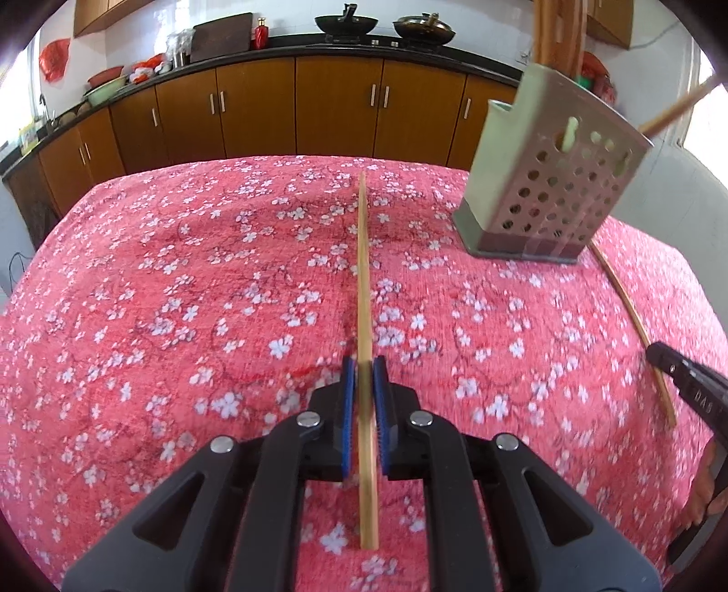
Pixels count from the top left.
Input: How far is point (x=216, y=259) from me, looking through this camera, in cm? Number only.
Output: 16.7
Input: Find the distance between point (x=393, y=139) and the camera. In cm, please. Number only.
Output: 118.8
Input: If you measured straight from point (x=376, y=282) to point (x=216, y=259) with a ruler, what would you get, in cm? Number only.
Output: 10.7
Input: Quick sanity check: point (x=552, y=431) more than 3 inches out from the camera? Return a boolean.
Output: true
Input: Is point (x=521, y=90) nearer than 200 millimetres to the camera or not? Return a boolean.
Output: true
